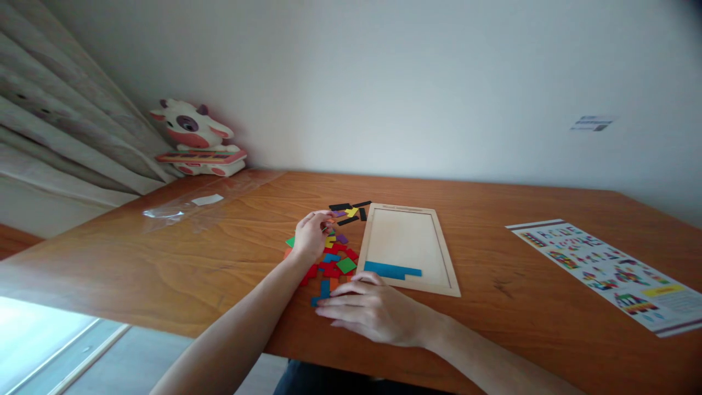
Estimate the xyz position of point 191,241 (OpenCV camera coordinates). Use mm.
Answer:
(-369, 135, 401)

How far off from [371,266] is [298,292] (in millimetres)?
142

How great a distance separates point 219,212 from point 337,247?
0.371 metres

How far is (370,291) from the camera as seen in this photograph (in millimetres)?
250

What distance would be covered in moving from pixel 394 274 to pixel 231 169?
71.6cm

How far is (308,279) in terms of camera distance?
0.312 m

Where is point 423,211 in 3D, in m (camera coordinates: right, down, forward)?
(0.206, 0.046, 0.464)

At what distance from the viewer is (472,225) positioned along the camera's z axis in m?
0.433

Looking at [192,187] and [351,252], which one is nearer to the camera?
[351,252]

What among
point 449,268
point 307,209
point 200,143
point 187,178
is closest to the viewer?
point 449,268

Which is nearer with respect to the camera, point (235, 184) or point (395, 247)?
point (395, 247)

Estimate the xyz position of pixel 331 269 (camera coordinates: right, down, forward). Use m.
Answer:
(-0.031, 0.181, 0.327)

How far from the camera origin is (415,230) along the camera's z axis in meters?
0.413

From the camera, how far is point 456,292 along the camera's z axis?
0.288 metres

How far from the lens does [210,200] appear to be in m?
0.536

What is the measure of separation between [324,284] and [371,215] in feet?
0.768

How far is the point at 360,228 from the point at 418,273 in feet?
0.551

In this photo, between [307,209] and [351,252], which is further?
[307,209]

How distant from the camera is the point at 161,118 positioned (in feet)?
1.902

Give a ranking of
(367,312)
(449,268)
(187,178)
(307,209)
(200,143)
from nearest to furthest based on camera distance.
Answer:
(367,312) < (449,268) < (307,209) < (200,143) < (187,178)

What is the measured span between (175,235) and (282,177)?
38.1cm

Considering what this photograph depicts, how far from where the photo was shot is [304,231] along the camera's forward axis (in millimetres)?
308

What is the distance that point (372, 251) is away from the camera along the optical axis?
35.8cm
